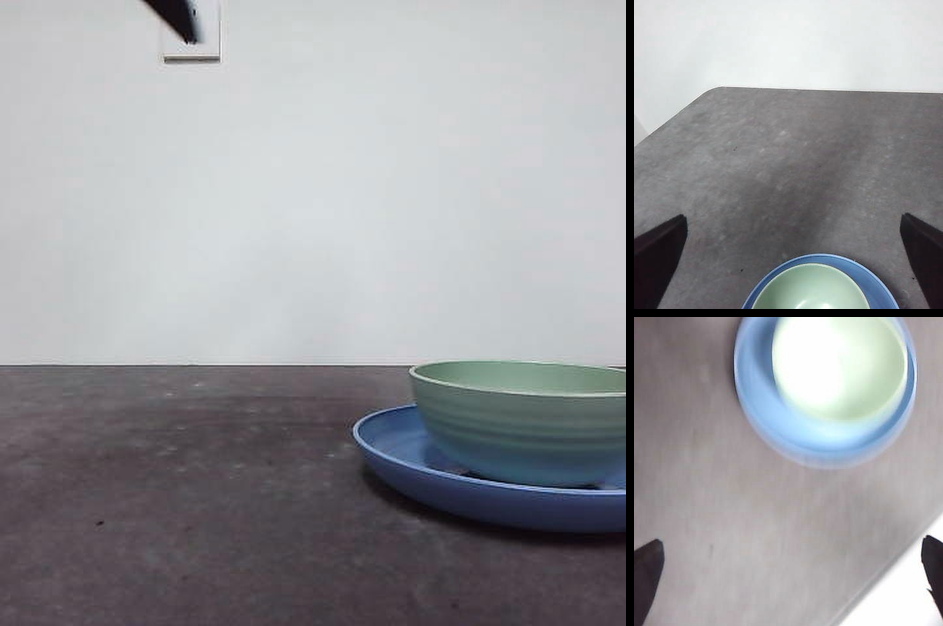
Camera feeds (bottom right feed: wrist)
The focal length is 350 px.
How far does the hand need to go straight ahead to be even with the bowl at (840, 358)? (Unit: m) Roughly 0.304m.
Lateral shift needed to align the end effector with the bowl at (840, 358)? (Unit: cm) My estimate is 5.1cm to the right.
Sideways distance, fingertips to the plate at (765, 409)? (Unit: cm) It comes to 3.1cm to the left.
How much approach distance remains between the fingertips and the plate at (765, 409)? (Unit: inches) Approx. 10.4in.
